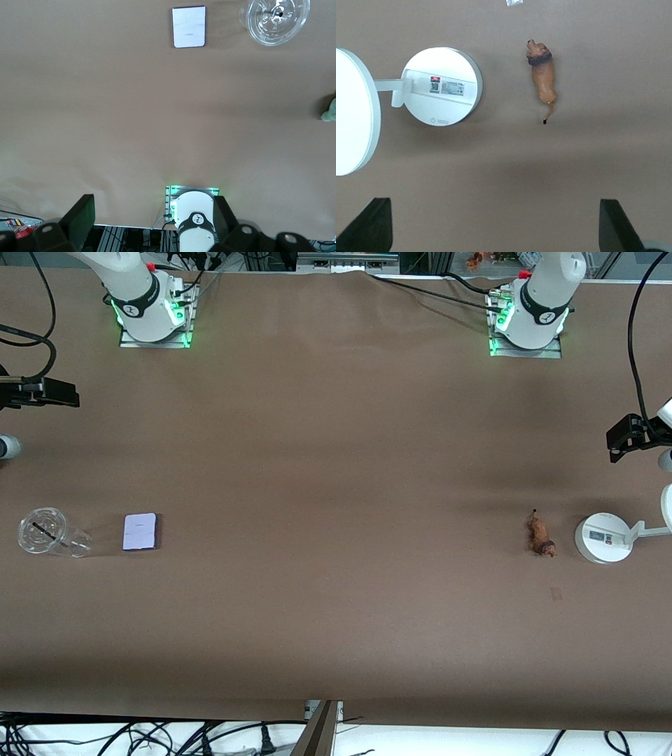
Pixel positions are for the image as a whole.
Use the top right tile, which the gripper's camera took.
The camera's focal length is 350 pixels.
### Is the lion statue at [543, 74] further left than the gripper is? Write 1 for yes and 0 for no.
0

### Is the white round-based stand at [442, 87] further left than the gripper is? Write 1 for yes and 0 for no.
1

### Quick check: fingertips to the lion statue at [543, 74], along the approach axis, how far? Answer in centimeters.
Still 32.3 cm.

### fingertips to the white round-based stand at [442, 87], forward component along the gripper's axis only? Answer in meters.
0.367 m or so.

